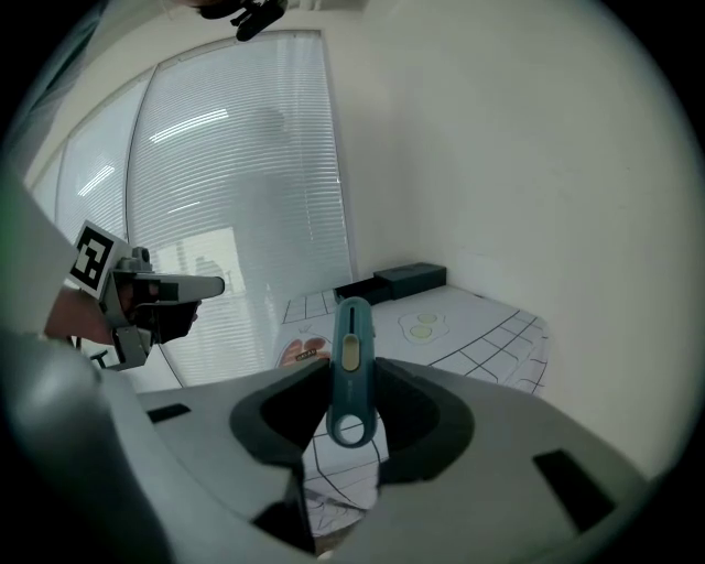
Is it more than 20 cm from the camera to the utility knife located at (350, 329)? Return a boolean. False
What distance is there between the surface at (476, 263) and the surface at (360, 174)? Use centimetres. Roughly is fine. 56 cm
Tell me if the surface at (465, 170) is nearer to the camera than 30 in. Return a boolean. True
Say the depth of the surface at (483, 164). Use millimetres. 330 mm
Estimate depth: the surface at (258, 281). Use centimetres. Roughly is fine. 64 cm
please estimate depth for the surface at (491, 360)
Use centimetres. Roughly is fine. 22 cm
